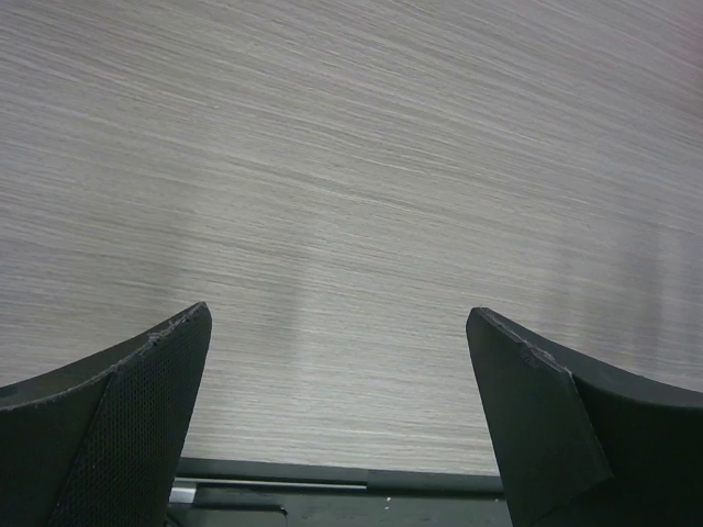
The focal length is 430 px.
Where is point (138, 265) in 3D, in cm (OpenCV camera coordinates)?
(-15.6, -0.1, 31.4)

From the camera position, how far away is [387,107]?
1.285 feet

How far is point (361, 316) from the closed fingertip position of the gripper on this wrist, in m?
0.217

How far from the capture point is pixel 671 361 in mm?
470

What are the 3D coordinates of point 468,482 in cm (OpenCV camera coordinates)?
(10.3, 19.2, 38.0)

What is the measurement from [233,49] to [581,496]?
378 mm

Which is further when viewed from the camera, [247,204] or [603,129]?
[603,129]

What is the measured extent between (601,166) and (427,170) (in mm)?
215

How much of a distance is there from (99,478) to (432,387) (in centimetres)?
32.5

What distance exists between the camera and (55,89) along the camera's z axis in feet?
1.011

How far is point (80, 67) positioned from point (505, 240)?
1.260 feet

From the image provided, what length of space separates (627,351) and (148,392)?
49.2cm

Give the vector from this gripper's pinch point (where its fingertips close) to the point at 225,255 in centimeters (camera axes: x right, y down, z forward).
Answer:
(-9.5, -2.6, 18.5)

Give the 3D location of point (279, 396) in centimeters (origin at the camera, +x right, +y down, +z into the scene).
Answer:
(-5.7, 10.2, 33.7)

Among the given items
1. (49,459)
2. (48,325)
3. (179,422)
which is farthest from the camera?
(48,325)

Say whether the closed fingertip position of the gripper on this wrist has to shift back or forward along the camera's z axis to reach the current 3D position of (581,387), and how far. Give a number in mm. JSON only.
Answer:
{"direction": "back", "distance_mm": 67}

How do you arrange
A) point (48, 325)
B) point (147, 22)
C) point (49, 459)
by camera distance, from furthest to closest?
point (147, 22) → point (48, 325) → point (49, 459)

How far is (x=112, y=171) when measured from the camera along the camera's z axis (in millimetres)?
315

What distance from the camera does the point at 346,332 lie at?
35.9 cm

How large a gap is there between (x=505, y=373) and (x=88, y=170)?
318mm

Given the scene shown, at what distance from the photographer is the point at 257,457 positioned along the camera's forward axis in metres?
0.327

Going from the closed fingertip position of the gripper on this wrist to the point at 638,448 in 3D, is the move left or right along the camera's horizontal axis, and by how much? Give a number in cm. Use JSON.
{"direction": "right", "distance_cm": 4.7}

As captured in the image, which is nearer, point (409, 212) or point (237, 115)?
point (237, 115)

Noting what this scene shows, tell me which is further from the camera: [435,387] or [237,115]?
[435,387]

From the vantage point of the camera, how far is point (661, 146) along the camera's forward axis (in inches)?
19.68

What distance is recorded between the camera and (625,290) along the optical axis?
18.09 inches

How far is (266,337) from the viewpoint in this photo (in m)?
0.338
